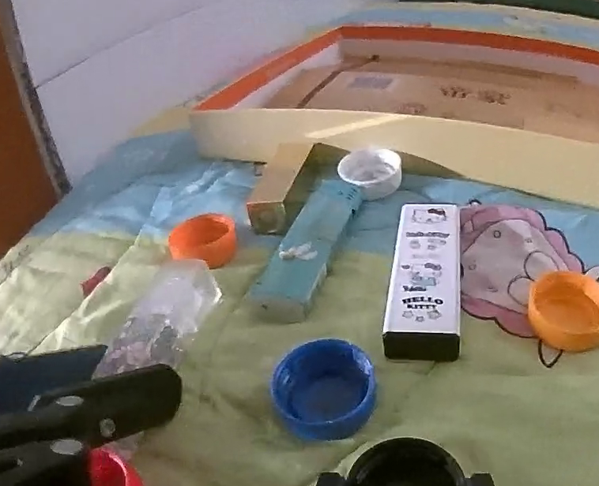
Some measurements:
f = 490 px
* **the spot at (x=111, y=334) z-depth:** 7.4 inches
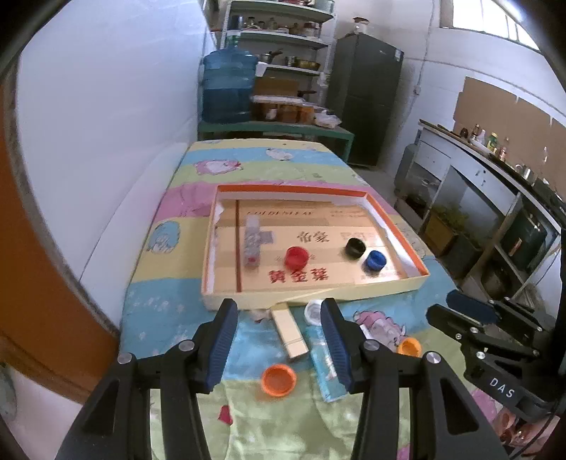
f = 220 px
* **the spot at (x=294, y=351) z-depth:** 7.3 inches
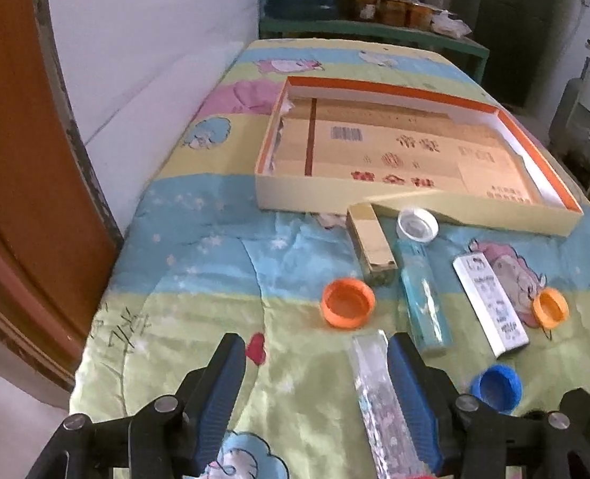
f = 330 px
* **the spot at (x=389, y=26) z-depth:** 36.2 inches
